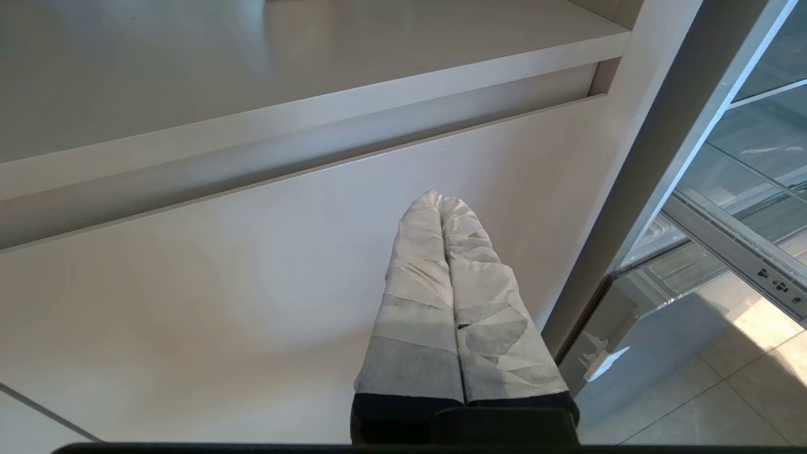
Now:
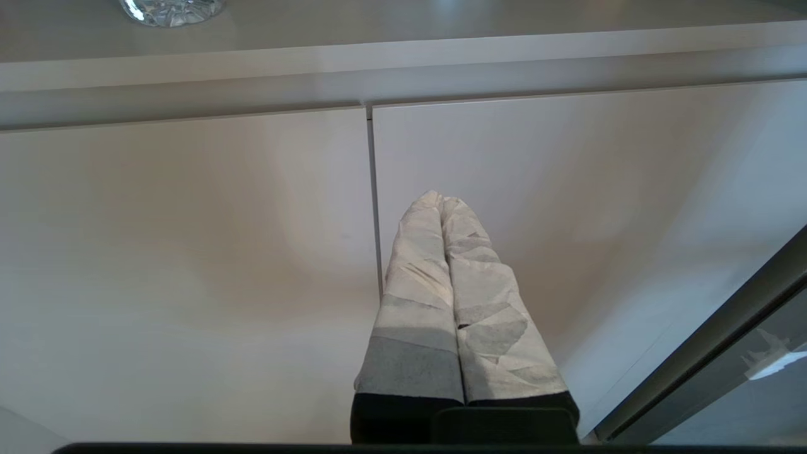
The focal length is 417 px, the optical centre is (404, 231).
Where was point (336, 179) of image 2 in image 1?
out of view
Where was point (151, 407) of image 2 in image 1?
out of view
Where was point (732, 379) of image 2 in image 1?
[578, 382]
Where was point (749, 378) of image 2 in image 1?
[587, 381]
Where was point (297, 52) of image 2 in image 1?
out of view
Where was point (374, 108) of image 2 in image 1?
out of view
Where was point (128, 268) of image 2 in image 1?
out of view
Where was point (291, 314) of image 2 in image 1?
out of view
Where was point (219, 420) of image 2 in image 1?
out of view
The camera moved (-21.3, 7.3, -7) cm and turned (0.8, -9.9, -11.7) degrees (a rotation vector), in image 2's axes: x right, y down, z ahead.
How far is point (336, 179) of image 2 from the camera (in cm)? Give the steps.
Match in image 1: out of view, so can't triangulate
Depth by eye ≈ 35.0 cm
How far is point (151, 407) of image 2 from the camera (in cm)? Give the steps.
Match in image 1: out of view, so can't triangulate
Depth by eye ≈ 62.1 cm
